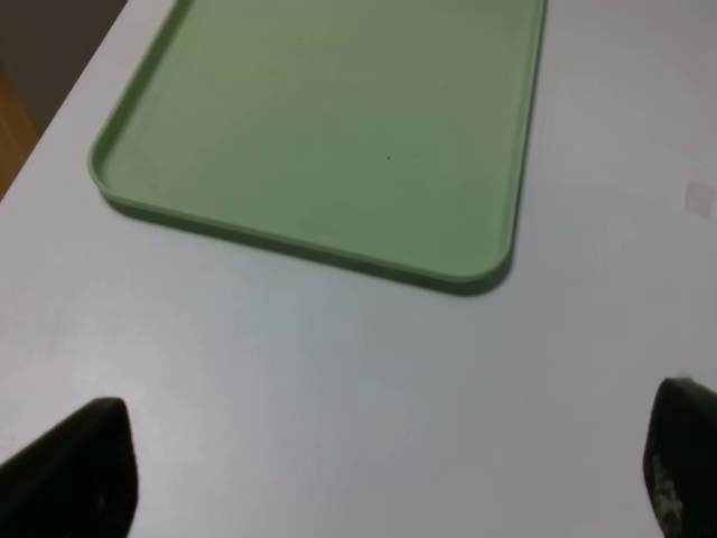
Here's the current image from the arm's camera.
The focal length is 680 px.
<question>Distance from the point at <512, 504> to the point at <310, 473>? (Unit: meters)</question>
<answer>0.101 meters</answer>
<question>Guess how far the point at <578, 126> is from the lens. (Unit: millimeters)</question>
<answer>478 millimeters</answer>
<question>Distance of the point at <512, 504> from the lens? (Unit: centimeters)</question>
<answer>34.0 centimeters</answer>
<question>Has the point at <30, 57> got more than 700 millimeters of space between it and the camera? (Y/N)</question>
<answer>Y</answer>
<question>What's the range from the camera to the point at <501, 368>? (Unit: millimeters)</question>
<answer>378 millimeters</answer>
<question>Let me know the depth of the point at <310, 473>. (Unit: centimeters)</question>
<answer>34.0 centimeters</answer>
